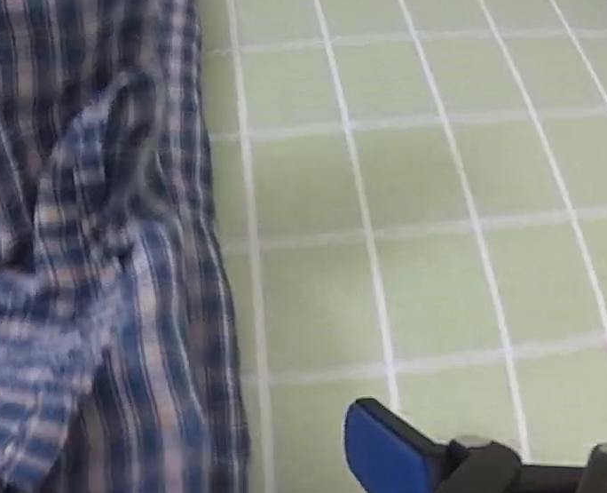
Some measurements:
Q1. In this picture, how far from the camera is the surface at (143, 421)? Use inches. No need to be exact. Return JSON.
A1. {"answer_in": 6}

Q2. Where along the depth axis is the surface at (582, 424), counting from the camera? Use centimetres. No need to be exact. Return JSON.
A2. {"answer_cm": 19}

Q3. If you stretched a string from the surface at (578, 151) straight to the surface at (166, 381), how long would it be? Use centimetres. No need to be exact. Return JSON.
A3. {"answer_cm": 18}

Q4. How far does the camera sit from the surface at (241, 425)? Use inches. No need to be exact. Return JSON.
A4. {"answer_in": 7}

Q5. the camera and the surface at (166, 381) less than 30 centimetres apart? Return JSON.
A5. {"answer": true}

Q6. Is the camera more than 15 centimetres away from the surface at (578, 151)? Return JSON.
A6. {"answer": true}

